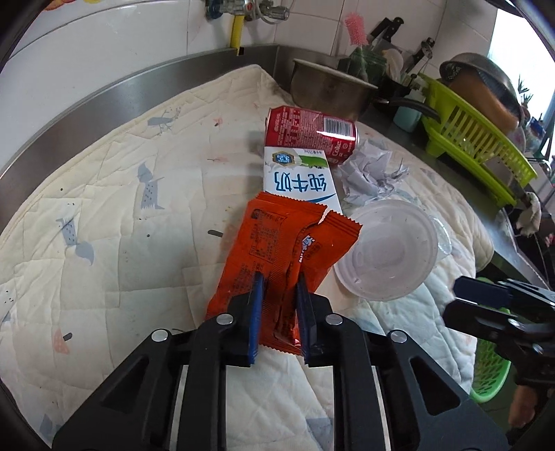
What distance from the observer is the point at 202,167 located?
9.39 inches

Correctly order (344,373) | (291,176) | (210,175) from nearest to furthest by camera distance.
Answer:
(344,373) < (291,176) < (210,175)

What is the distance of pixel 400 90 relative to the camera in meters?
0.442

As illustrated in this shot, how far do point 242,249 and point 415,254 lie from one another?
0.131 meters

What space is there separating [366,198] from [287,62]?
1.535 feet

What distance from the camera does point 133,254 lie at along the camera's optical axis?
0.159 meters

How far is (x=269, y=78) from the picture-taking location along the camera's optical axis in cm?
41.9

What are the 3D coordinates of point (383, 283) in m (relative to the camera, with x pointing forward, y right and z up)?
(0.154, 0.084, -0.048)

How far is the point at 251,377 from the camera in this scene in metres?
0.121

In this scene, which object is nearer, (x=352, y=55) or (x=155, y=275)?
(x=155, y=275)

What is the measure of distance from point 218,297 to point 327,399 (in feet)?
0.366

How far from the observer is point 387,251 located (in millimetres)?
158

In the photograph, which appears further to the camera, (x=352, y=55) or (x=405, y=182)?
(x=352, y=55)

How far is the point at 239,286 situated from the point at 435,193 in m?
0.338

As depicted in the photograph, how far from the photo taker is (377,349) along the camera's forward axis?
63 mm

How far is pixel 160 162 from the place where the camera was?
0.234m

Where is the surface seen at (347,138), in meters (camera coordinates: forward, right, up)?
(0.226, 0.079, 0.099)

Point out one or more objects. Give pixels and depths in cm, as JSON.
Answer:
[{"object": "milk carton", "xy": [298, 180], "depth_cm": 18.3}, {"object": "orange snack wrapper", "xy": [278, 243], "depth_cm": 12.5}]
